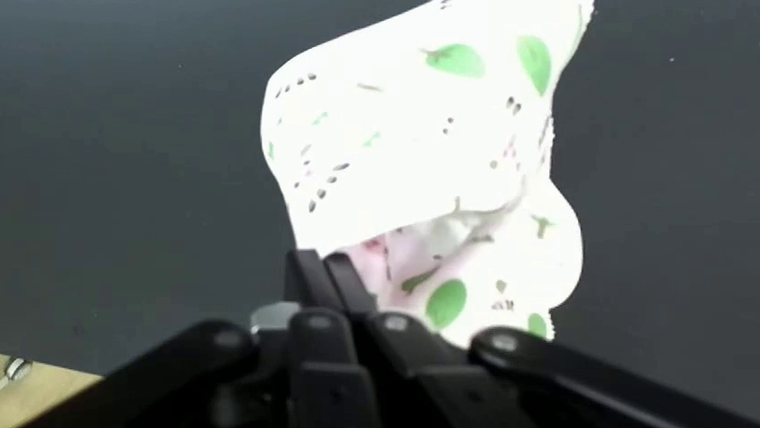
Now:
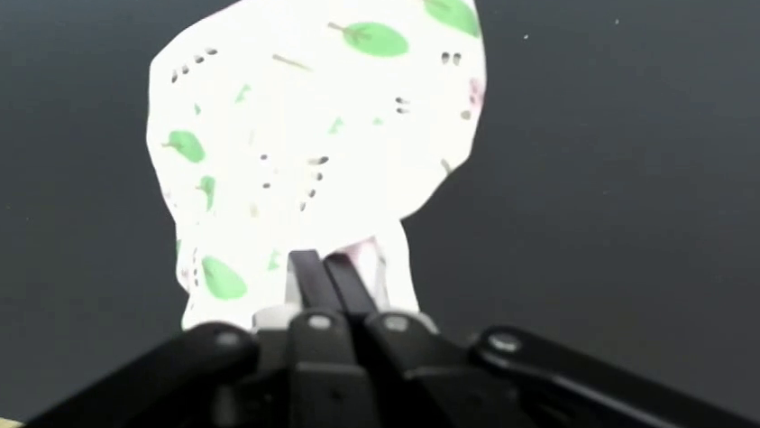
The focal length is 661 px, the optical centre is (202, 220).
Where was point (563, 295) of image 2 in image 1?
[708, 285]
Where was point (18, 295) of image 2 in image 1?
[196, 289]
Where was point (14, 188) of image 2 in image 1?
[194, 199]
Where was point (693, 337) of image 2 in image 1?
out of view
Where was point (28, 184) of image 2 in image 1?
[206, 195]
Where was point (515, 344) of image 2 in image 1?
on the gripper
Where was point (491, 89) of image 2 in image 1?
[638, 105]
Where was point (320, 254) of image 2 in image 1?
moved
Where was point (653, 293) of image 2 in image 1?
out of view
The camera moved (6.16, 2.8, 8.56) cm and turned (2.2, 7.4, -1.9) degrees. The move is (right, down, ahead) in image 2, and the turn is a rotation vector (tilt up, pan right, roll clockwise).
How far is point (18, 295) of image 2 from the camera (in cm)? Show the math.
Match in image 1: (196, 289)
Lens distortion: small
Corrected for the turn = (196, 289) rotated by (-2.2, -7.4, 1.9) degrees = (107, 314)
Parallax in x = 107 − 18 = 89 px
Pixels from centre = 107 − 202 = -95 px
Depth = (focal length × move right − pixels from centre × move ahead) / parallax = (661 × 6.16 − (-95) × 8.56) / 89 = (4071.76 − (-813.2)) / 89 = 4884.96 / 89 = 54.9 cm
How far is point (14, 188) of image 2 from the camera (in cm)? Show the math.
Match in image 1: (194, 199)
Lens distortion: small
Corrected for the turn = (194, 199) rotated by (-2.2, -7.4, 1.9) degrees = (108, 223)
Parallax in x = 108 − 14 = 94 px
Pixels from centre = 108 − 202 = -94 px
Depth = (focal length × move right − pixels from centre × move ahead) / parallax = (661 × 6.16 − (-94) × 8.56) / 94 = (4071.76 − (-804.64)) / 94 = 4876.4 / 94 = 51.9 cm
